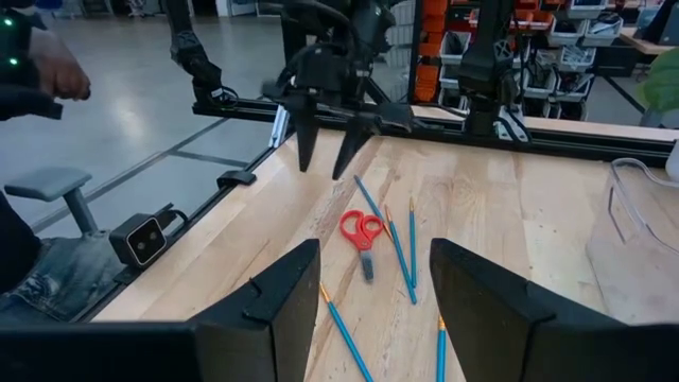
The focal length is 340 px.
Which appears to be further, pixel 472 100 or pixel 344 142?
pixel 472 100

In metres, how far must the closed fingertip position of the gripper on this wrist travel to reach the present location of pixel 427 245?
0.330

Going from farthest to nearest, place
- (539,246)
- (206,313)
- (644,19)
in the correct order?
1. (644,19)
2. (539,246)
3. (206,313)

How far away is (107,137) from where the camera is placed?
2834 mm

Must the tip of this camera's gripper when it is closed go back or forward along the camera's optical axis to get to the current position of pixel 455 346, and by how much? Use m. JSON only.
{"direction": "back", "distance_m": 0.021}

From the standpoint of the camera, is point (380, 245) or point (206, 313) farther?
point (380, 245)

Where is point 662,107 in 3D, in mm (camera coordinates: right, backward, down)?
(439, -462, -116)

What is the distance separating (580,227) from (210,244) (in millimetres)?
478

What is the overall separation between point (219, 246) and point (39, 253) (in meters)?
0.456

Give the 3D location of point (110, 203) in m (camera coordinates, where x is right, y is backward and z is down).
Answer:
(-1.388, -2.044, 0.065)

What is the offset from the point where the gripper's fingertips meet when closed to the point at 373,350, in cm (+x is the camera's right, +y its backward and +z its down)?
(1.9, -19.9, 12.5)

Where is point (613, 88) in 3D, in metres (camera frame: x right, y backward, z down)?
(2.792, -3.459, -1.063)

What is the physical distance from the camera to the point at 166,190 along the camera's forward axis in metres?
2.138

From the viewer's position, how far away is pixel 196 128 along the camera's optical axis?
9.656 feet

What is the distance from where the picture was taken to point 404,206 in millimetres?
490

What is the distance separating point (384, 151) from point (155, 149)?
2.524m

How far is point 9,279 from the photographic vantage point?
0.552m

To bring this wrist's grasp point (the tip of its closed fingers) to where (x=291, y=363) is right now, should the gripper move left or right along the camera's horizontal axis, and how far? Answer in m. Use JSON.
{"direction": "left", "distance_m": 0.021}

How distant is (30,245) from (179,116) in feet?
9.355

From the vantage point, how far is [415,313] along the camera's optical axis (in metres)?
0.340

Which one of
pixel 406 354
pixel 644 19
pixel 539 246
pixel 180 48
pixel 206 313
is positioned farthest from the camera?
pixel 644 19

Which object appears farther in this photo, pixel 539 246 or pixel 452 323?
pixel 539 246

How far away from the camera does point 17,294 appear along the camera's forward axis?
1.799 feet

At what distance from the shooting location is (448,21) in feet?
7.483

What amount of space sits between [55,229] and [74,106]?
2.275 meters

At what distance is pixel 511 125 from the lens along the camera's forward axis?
2.070ft

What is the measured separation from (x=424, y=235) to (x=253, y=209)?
0.242 metres
